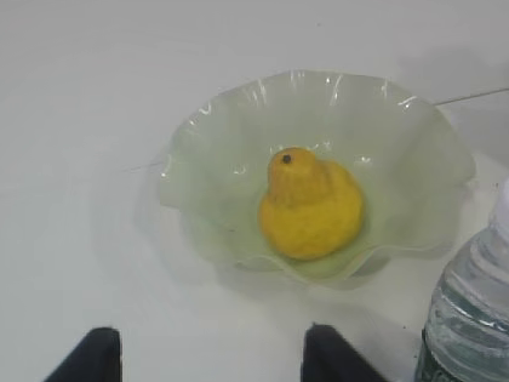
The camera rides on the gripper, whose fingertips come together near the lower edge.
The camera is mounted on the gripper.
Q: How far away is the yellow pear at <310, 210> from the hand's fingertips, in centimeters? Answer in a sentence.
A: The distance from the fingertips to the yellow pear at <310, 210> is 28.7 centimetres.
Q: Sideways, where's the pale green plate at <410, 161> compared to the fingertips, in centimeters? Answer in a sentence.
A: Compared with the fingertips, the pale green plate at <410, 161> sits off to the side by 15.7 centimetres right.
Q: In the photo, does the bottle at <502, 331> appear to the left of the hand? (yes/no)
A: No.
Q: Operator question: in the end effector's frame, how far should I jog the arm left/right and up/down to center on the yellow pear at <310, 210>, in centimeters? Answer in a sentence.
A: The alignment correction needed for the yellow pear at <310, 210> in the gripper's own frame is 7.0 centimetres right and 6.8 centimetres down.
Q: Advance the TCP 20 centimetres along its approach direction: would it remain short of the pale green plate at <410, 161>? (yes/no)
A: Yes.
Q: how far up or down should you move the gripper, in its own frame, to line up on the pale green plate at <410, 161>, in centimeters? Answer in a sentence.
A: The up/down move of the end effector in its own frame that lines it up with the pale green plate at <410, 161> is 5.6 centimetres down.
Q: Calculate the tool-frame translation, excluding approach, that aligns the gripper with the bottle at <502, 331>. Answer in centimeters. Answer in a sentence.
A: To center the bottle at <502, 331> on the tool axis, the gripper moves 12.4 centimetres right and 6.5 centimetres down.
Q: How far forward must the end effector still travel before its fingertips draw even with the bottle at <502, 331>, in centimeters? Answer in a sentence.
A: To be level with the bottle at <502, 331>, the gripper must still advance 11.7 centimetres.
